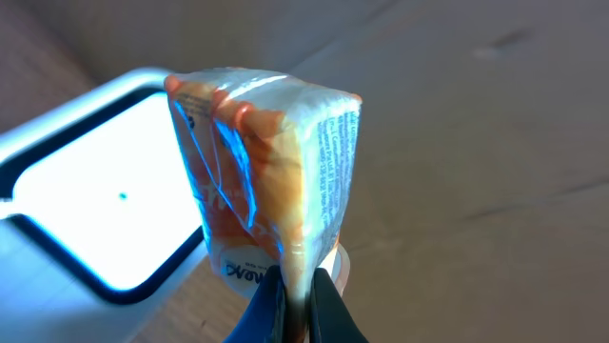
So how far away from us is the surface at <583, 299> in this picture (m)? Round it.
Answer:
0.21
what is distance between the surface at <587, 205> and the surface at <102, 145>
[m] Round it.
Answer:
0.25
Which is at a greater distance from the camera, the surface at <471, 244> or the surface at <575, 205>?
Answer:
surface at <471, 244>
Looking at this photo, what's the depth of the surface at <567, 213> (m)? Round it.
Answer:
0.18
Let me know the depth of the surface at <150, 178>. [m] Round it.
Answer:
0.14
